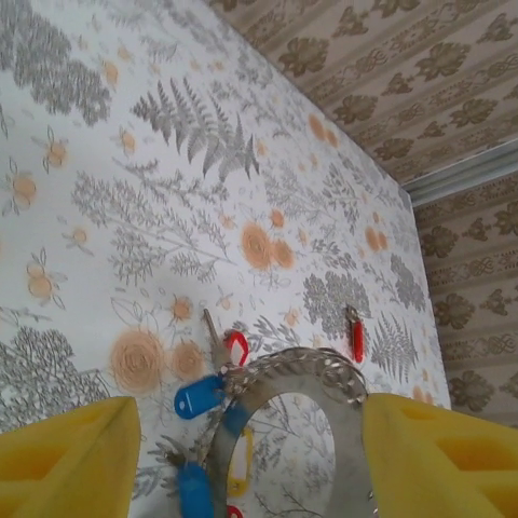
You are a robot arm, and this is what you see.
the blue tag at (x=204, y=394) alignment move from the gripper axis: 3 cm left / 14 cm down
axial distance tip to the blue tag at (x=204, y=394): 15 cm
